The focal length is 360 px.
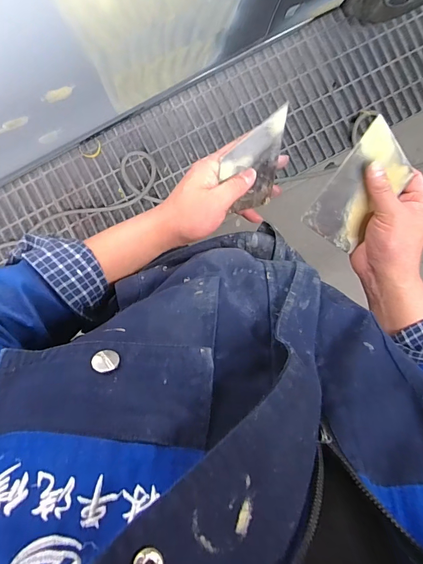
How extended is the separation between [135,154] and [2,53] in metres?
0.746

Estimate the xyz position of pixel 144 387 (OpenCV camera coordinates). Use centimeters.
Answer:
(-3.4, 5.4, 18.2)

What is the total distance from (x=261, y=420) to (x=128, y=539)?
6.7 cm

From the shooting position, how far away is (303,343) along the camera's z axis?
253 mm

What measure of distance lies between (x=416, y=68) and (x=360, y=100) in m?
0.209

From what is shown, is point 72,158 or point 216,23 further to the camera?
point 72,158

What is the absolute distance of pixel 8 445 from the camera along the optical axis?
159 mm

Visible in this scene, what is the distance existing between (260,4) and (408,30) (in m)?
0.745

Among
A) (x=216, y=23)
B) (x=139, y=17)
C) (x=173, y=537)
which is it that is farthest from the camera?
(x=216, y=23)

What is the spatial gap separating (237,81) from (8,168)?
0.854m

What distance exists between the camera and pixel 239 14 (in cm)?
82.1

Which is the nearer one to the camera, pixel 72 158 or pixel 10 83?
pixel 10 83

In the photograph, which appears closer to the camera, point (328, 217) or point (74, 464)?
point (74, 464)

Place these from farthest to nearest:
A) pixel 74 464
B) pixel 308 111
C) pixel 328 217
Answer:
pixel 308 111, pixel 328 217, pixel 74 464

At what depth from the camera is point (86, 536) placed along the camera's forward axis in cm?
14.1

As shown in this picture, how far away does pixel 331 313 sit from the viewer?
0.954ft

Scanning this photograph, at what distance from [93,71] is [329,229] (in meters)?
0.654

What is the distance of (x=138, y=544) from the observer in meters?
0.124

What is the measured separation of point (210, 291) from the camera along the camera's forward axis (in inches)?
10.74

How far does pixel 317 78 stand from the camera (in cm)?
130.0

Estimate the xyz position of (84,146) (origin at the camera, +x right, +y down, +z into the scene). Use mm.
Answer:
(-481, -515, 1349)

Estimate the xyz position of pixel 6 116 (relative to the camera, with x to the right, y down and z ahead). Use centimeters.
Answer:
(-43.1, -34.8, 74.8)

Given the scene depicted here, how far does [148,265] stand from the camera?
0.360m
